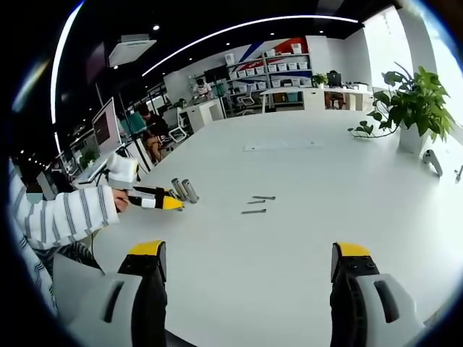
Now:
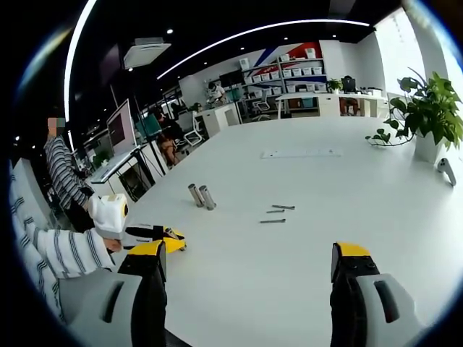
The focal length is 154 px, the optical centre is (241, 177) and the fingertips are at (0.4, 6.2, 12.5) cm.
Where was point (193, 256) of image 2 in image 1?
[179, 251]
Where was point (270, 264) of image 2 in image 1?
[252, 254]
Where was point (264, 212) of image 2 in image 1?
[245, 203]
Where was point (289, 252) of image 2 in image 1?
[270, 242]
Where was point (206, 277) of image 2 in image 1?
[192, 270]
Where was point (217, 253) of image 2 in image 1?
[201, 245]
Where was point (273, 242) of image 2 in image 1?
[254, 232]
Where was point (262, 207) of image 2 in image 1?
[244, 198]
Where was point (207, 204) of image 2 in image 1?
[190, 197]
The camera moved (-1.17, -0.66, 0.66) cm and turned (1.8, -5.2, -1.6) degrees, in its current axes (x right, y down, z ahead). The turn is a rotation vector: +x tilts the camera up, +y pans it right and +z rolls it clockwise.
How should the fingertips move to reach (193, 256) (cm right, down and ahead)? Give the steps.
In image 1: (179, 251)
Lens distortion: too large to triangulate
Depth by eye ≈ 26.7 cm
Right of the camera ≈ -9.5 cm
Down from the camera ≈ 15.8 cm
From the fingertips = (right, down, depth) - fingertips = (-9.5, 15.8, 26.7) - (0.4, 6.2, 12.5) = (-9.9, 9.6, 14.2) cm
Between the fingers? no
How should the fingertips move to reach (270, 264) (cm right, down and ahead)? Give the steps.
In image 1: (252, 254)
Lens distortion: too large to triangulate
Depth by eye ≈ 22.3 cm
Right of the camera ≈ 4.8 cm
Down from the camera ≈ 14.3 cm
From the fingertips = (right, down, depth) - fingertips = (4.8, 14.3, 22.3) - (0.4, 6.2, 12.5) = (4.4, 8.1, 9.8) cm
Between the fingers? no
